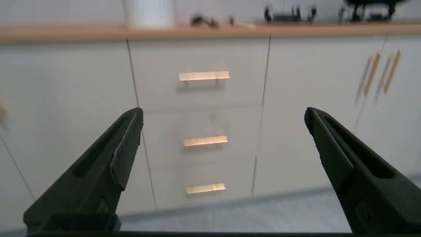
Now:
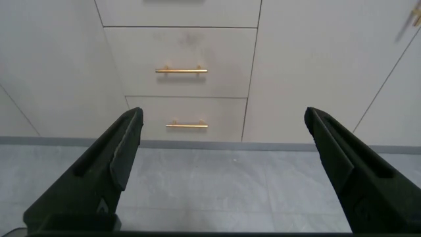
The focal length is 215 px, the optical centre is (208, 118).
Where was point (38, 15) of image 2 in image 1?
[83, 109]
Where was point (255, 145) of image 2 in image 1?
[261, 197]
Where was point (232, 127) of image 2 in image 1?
[244, 184]
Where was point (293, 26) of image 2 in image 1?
[288, 101]
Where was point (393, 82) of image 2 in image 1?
[358, 131]
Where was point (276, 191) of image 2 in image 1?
out of view
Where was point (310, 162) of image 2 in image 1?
[312, 206]
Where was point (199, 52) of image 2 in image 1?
[219, 125]
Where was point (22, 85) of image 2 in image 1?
[44, 172]
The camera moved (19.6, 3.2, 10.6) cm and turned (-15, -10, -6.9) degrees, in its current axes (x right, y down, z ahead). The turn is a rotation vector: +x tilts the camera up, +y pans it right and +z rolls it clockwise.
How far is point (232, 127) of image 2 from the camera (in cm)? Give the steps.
Match in image 1: (244, 184)
Lens distortion: small
With the camera's turn undone = (244, 184) rotated by (15, 10, 6.9) degrees = (277, 133)
Parallax in x = 277 - 232 = 45 px
Pixels from centre = 277 - 208 = 69 px
Depth = (focal length · move right - pixels from centre · move ahead) / parallax = (215 · 19.6 - 69 · 10.6) / 45 = (4214 - 731.4) / 45 = 3482.6 / 45 = 77.4 cm
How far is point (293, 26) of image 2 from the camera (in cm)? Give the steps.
Match in image 1: (288, 101)
Lens distortion: small
With the camera's turn undone = (288, 101) rotated by (15, 10, 6.9) degrees = (346, 51)
Parallax in x = 346 - 293 = 53 px
Pixels from centre = 346 - 208 = 138 px
Depth = (focal length · move right - pixels from centre · move ahead) / parallax = (215 · 19.6 - 138 · 10.6) / 53 = (4214 - 1462.8) / 53 = 2751.2 / 53 = 51.9 cm
